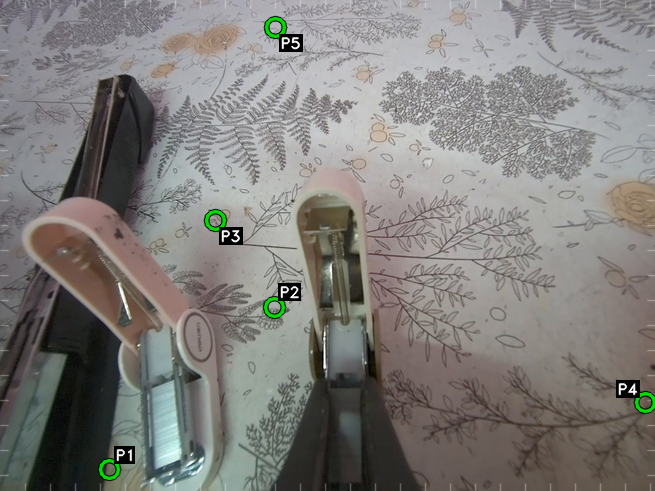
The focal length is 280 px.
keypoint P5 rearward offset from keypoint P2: 11.0 centimetres
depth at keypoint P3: 17.3 centimetres
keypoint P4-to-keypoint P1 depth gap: 3.1 centimetres
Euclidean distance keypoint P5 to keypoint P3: 19.2 centimetres
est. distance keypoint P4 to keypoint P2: 15.6 centimetres
